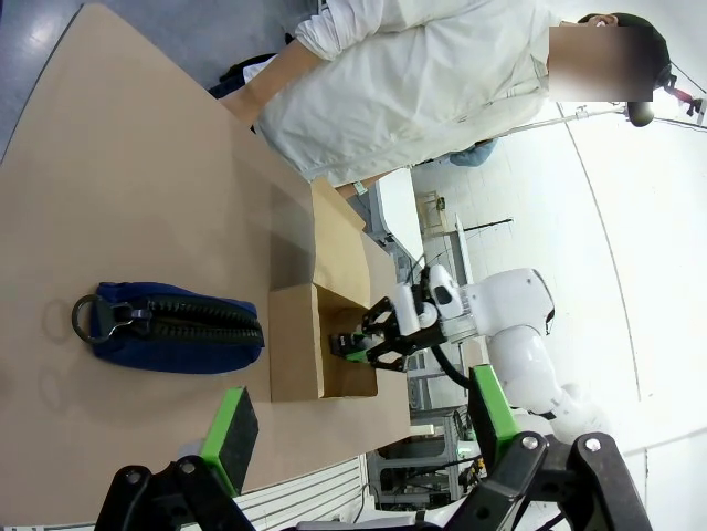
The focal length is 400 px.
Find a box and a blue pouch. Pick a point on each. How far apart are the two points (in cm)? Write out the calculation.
Box: pixel (305, 362), depth ≈ 58.9 cm
Blue pouch: pixel (148, 325), depth ≈ 31.7 cm
Offset in the image plane ≈ 13.8 cm
Depth offset = 58.9 − 31.7 = 27.2 cm
Straight-line distance = √(offset in the image plane² + depth offset²) = √(13.8² + 27.2²) = 30.5 cm
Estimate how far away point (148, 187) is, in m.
0.440
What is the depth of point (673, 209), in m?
3.370
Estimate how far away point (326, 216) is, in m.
0.708
